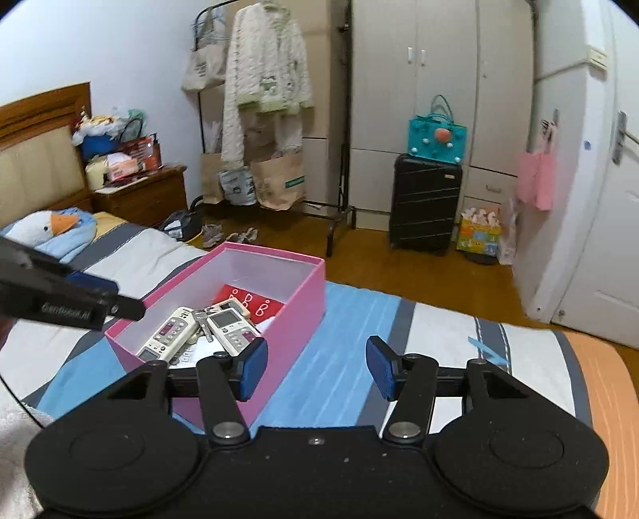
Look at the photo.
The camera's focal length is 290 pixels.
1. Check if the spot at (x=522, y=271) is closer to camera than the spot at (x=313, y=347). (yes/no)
No
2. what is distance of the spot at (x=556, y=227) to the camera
37.6 in
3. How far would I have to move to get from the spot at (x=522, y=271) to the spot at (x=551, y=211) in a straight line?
16.3 in
